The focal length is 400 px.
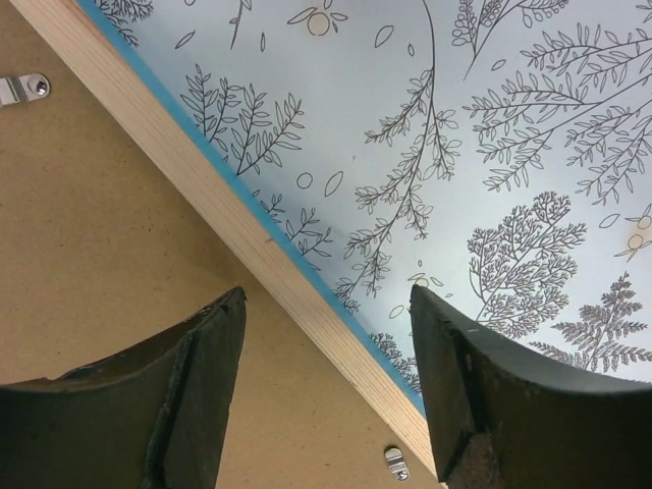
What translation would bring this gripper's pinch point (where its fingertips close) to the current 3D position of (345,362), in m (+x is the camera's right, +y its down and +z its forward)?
(0.008, 0.029, 0.019)

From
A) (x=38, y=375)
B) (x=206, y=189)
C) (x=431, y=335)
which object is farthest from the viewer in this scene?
(x=38, y=375)

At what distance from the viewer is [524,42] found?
0.146m

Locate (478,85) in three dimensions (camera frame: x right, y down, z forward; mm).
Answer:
(55, -61, 150)

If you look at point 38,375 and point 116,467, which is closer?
point 116,467

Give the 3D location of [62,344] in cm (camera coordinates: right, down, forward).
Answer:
(-10.9, 4.0, 16.0)

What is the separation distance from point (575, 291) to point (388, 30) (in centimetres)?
13.9

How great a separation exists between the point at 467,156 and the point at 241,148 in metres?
0.088

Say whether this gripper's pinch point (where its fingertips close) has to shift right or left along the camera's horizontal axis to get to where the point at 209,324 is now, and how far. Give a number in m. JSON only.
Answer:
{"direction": "left", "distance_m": 0.031}

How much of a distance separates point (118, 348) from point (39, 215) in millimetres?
60

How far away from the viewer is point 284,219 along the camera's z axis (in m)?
0.160

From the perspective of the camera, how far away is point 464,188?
0.162m

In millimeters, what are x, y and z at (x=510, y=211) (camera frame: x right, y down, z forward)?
(75, -14, 166)

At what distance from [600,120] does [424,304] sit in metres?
0.108

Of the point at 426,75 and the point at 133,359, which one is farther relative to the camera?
the point at 426,75

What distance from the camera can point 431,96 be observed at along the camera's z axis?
0.149 m

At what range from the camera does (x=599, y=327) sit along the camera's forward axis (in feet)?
0.616

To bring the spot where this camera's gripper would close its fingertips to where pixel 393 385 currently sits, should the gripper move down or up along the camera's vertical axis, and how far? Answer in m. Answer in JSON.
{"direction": "down", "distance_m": 0.042}

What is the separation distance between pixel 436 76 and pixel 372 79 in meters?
0.024

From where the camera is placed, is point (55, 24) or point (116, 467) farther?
point (55, 24)

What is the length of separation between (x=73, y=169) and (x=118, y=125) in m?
0.023

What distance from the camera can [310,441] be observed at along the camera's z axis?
0.184 metres

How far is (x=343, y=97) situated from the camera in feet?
0.482

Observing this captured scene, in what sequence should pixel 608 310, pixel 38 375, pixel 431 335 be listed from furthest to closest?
pixel 608 310 → pixel 38 375 → pixel 431 335

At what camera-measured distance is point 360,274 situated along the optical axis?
169 mm

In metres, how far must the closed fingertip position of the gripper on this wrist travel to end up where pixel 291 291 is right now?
0.015

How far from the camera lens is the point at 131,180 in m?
0.142
